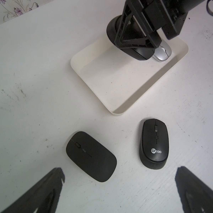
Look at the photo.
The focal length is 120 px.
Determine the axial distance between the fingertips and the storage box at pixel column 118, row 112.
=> approx. 19 centimeters
